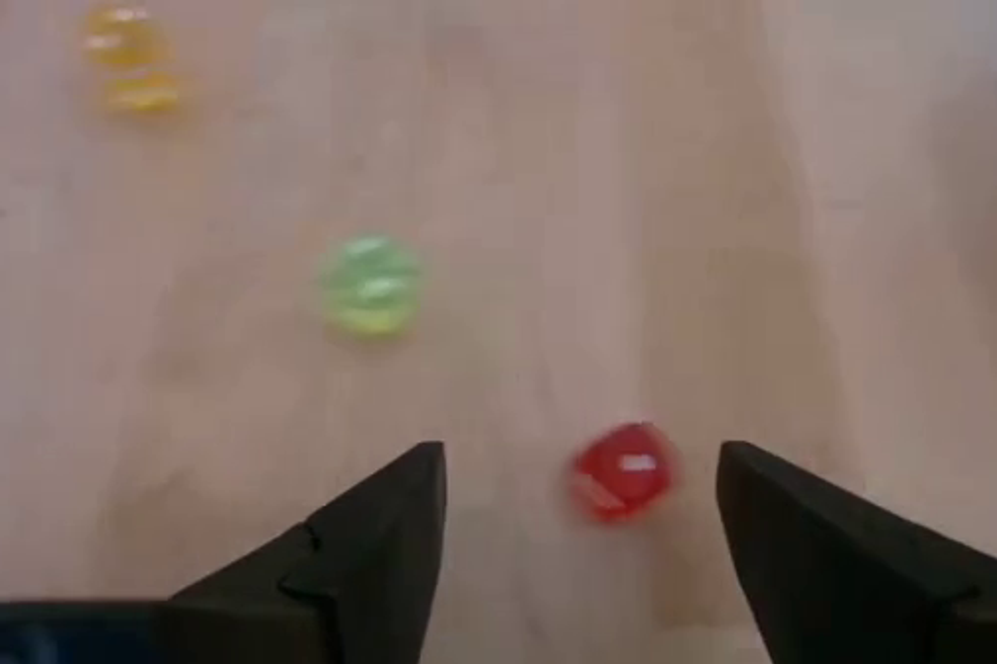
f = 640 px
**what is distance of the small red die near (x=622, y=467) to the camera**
About 11.3 centimetres from the camera.

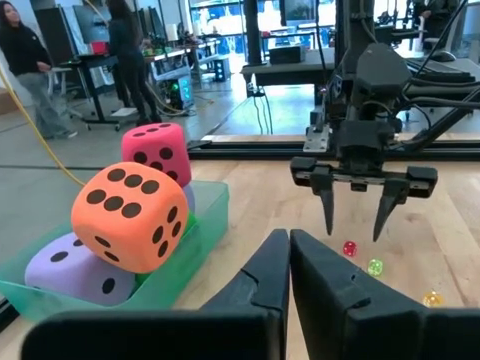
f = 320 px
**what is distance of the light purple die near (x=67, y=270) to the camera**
About 32.1 centimetres from the camera.

